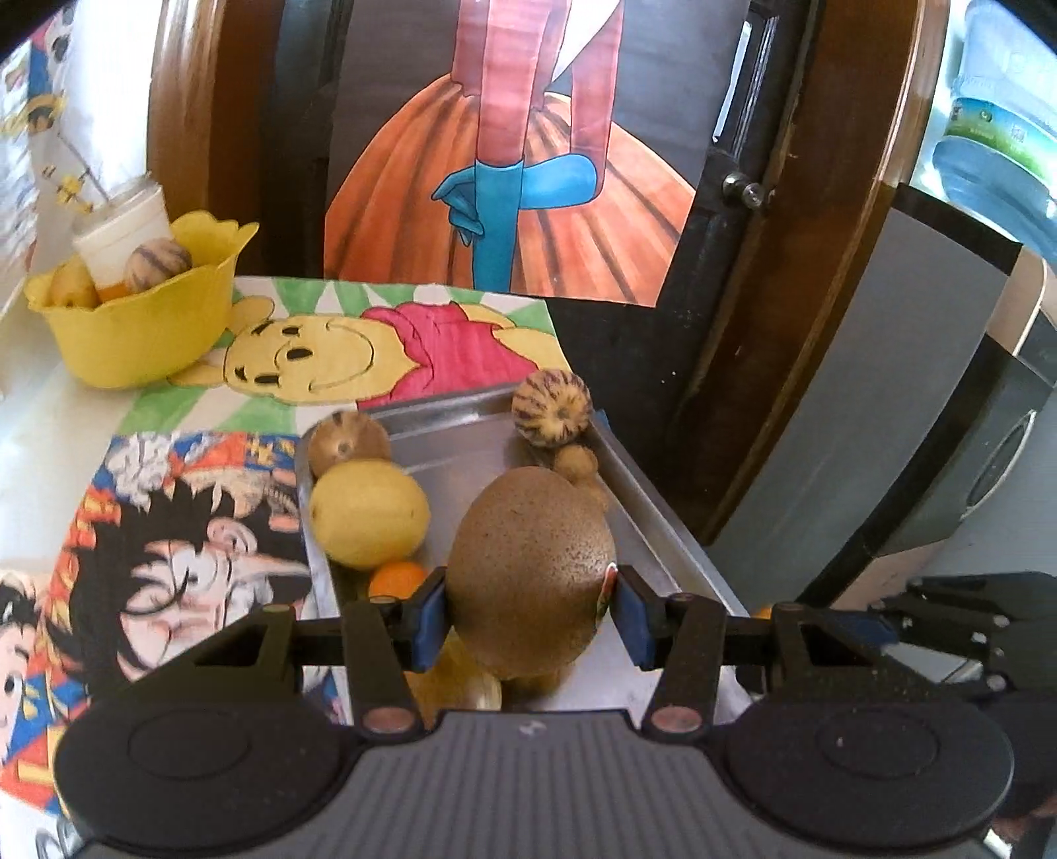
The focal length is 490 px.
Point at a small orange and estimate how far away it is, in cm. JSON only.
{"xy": [398, 579], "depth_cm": 21.4}
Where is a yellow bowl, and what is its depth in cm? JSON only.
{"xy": [133, 341], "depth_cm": 25.8}
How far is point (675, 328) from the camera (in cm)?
92.9
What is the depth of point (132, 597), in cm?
18.7
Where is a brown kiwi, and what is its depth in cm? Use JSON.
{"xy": [534, 553], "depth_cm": 12.8}
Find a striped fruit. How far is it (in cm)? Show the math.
Position in the image: (552, 401)
Edge pixels: (514, 417), (590, 397)
Span in pixels = sqrt((590 - 514)^2 + (417 - 397)^2) = 79 px
Physical span ≈ 5.1 cm
Distance from the camera = focal length * physical span / span in pixels = 490 * 5.1 / 79 = 31.6 cm
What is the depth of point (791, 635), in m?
0.078
